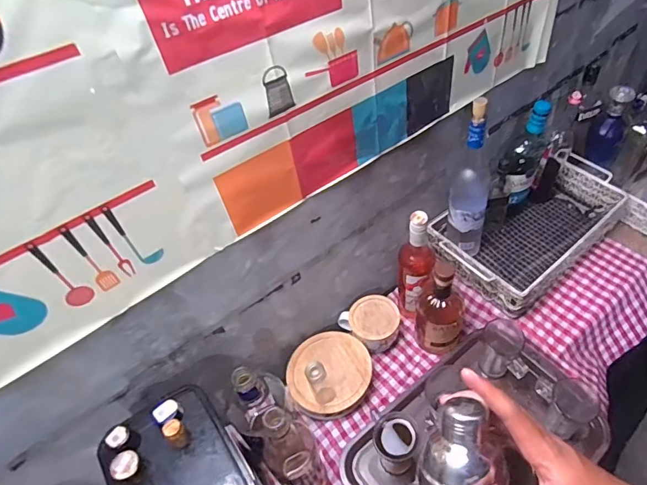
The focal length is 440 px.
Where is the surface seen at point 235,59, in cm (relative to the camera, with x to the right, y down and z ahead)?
(-8.6, -18.9, 47.9)

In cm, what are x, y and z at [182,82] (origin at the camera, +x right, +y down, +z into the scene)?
(-13.3, -15.6, 46.0)

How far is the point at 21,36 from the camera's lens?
37.3 centimetres

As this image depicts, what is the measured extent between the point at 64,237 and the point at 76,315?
98 millimetres

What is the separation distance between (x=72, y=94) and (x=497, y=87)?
67.9 centimetres

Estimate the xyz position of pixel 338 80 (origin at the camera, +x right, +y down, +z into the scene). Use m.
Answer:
(0.025, -0.207, 0.573)

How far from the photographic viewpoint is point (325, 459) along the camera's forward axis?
754 mm

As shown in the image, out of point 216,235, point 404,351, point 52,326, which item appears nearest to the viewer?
point 52,326

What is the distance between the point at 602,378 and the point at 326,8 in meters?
0.799

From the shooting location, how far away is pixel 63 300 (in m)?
0.512

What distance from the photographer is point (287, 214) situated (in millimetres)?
654

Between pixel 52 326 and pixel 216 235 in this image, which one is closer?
pixel 52 326

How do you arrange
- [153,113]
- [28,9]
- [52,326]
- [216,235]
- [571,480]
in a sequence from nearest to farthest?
[571,480]
[28,9]
[153,113]
[52,326]
[216,235]

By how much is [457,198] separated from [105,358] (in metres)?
0.623

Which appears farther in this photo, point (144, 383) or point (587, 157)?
point (587, 157)

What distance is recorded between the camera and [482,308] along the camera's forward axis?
86.4cm

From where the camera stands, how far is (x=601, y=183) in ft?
3.061

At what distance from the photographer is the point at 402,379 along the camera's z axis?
0.826 metres

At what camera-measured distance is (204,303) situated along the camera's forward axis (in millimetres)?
655

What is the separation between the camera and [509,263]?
89.9 cm

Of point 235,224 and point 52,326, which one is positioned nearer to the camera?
point 52,326

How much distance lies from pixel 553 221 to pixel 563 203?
0.065 metres

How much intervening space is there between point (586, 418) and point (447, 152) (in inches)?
21.34
